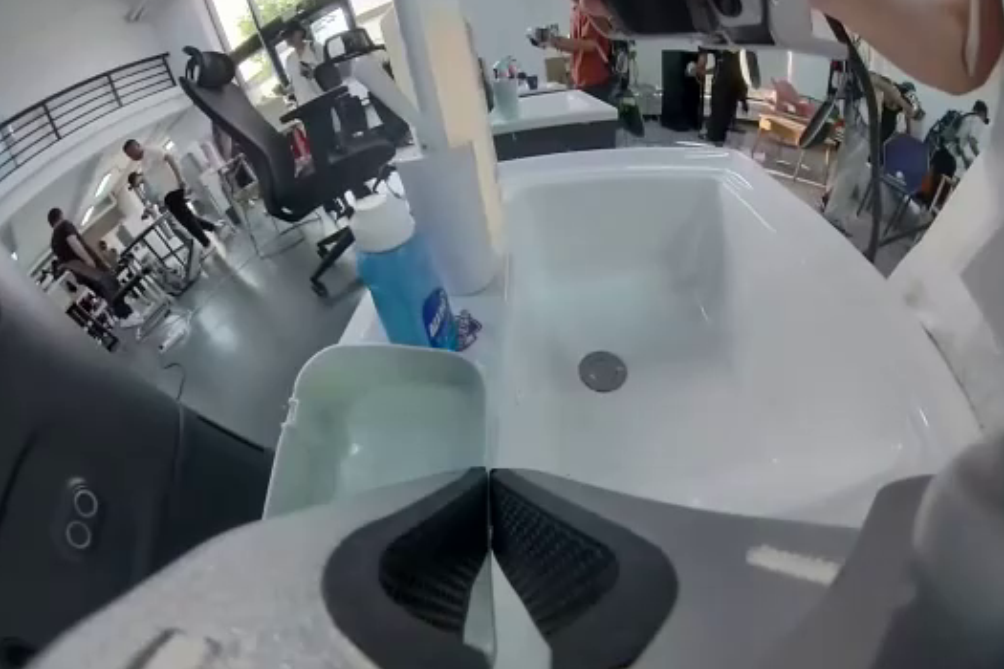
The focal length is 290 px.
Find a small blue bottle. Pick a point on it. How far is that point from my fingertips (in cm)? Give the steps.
Where the fingertips would meet: pixel (502, 460), depth ≈ 11.0 cm
Small blue bottle: pixel (394, 262), depth ≈ 12.5 cm
Forward = object depth - fingertip depth = 12.5 - 11.0 = 1.5 cm
Right of the fingertips ≈ -4.8 cm
Down from the fingertips ≈ -8.3 cm
Total distance = sqrt(forward^2 + right^2 + down^2) = sqrt(1.5^2 + (-4.8)^2 + (-8.3)^2) = 9.7 cm
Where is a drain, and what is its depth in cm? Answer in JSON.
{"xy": [603, 371], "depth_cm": 33.6}
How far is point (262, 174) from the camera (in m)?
0.833
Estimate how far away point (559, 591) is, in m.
0.065
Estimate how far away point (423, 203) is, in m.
0.177
